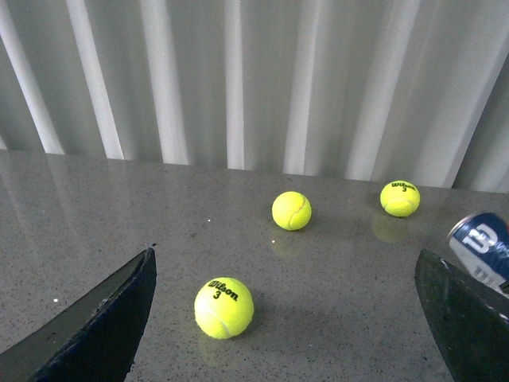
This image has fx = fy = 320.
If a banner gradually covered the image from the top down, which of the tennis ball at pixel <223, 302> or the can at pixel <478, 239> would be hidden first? the can
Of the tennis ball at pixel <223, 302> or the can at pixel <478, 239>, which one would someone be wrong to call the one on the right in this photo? the tennis ball
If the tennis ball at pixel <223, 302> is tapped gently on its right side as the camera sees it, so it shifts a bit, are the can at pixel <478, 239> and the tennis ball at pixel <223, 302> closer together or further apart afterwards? further apart
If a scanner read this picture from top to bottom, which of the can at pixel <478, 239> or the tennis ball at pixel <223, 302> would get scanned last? the tennis ball
